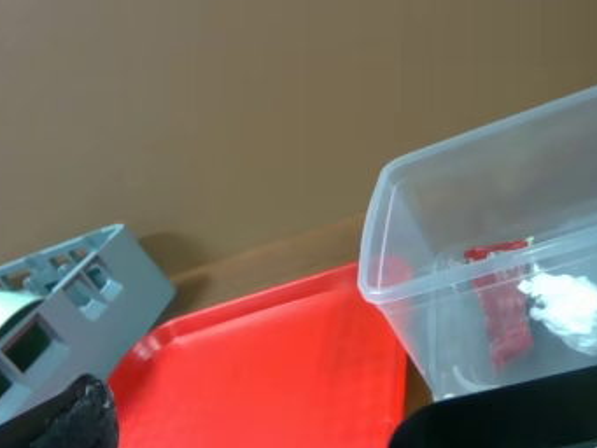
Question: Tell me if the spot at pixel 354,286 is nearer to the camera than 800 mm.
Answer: yes

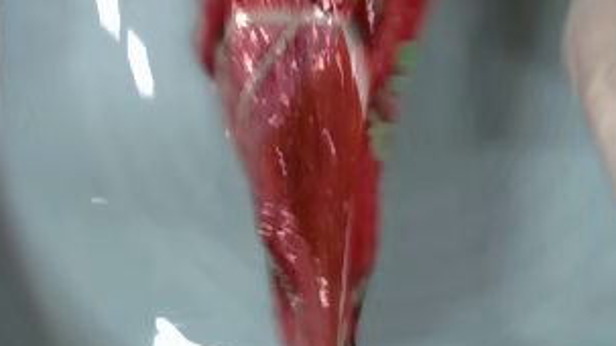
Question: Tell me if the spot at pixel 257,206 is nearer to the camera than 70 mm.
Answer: no

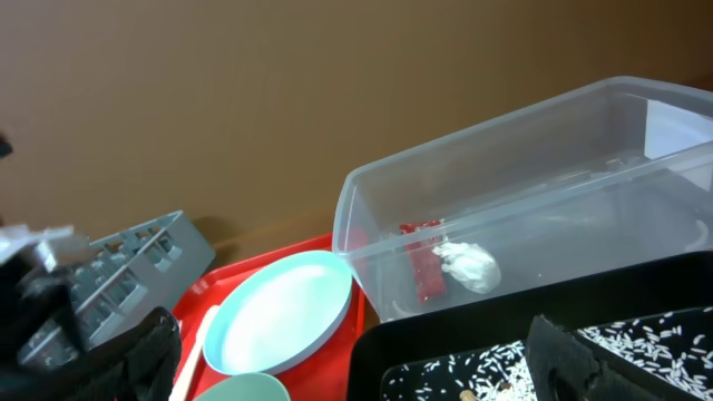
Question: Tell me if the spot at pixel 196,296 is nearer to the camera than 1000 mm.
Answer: yes

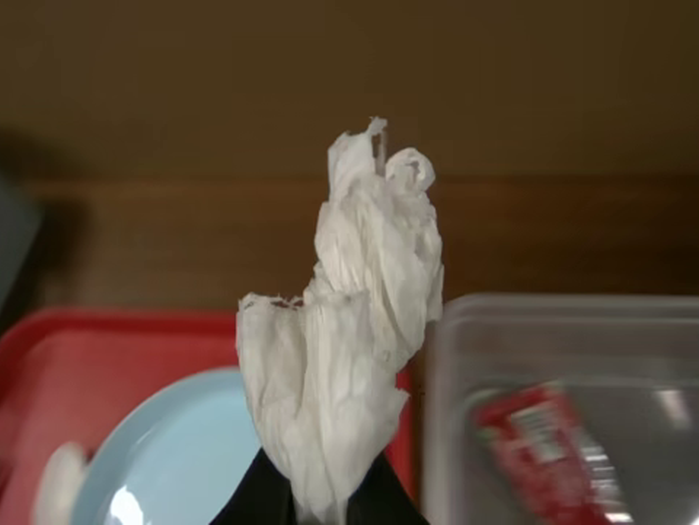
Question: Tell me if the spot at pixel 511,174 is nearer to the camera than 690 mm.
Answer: yes

